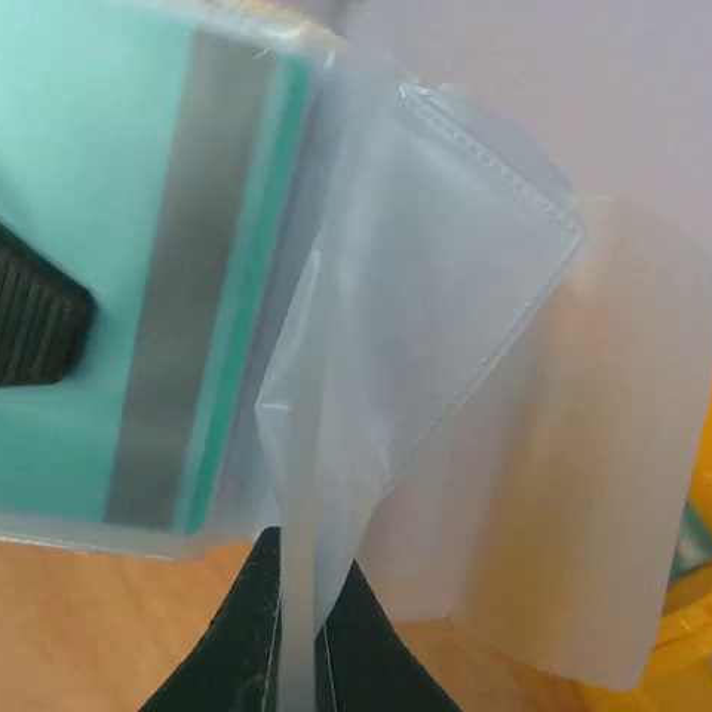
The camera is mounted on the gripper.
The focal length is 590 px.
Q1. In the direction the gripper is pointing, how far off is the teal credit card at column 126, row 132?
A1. 2.2 cm

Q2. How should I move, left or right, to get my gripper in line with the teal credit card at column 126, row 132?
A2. Left

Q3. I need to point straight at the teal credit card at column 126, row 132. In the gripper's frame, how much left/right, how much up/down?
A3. 2.6 cm to the left, 6.4 cm up

